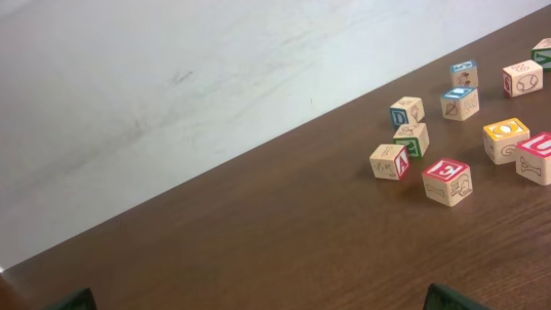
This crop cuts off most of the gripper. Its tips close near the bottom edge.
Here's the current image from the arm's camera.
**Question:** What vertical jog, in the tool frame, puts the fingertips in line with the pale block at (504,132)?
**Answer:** The gripper's vertical error to the pale block at (504,132), expressed in its own frame, is 2.3 cm down.

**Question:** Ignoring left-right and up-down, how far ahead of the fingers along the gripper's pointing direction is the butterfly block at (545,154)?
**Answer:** I'd say 19.1 cm.

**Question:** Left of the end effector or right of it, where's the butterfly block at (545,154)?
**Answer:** Hmm, right.

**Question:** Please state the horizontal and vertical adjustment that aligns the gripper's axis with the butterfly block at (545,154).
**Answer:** Move the gripper 23.8 cm to the right and 2.6 cm down.

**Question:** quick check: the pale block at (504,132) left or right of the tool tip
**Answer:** Hmm, right.

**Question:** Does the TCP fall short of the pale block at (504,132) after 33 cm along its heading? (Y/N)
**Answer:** N.

